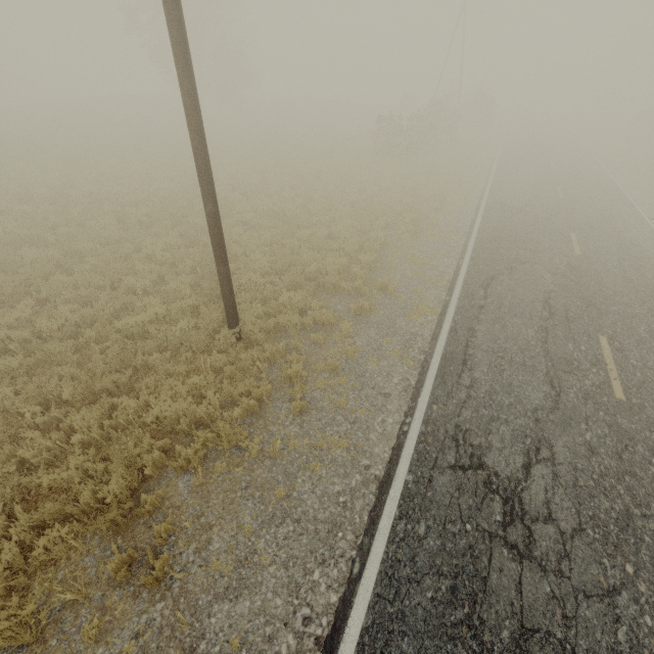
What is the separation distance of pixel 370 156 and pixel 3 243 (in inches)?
808

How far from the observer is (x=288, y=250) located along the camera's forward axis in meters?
11.2

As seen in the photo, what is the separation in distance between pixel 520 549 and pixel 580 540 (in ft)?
3.05

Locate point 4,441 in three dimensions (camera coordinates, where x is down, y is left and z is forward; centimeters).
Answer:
(198, 554, 562)

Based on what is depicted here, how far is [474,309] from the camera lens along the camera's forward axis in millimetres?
9141

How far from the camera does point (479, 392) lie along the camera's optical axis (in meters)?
6.77

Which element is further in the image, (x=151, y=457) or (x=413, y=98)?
(x=413, y=98)

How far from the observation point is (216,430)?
570 cm

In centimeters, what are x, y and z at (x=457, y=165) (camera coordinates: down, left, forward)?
(-1114, -896, 2248)

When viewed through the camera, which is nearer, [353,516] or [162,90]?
[353,516]

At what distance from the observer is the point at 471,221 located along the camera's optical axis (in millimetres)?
14734

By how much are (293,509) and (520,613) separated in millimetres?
3164

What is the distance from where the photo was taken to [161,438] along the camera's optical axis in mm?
6098

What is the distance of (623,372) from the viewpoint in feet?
24.0

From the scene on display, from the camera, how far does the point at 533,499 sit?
5.10 meters

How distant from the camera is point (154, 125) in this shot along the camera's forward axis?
91.3 ft

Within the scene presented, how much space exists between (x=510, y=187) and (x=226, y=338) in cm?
1853

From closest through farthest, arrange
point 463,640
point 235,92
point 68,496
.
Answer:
point 463,640 < point 68,496 < point 235,92

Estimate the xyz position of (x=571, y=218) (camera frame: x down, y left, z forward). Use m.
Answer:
(-4.95, -11.13, 14.88)

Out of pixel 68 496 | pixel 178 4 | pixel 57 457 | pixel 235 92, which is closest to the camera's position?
pixel 178 4

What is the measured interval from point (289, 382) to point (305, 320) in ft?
6.15

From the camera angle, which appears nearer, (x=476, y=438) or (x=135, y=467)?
(x=135, y=467)
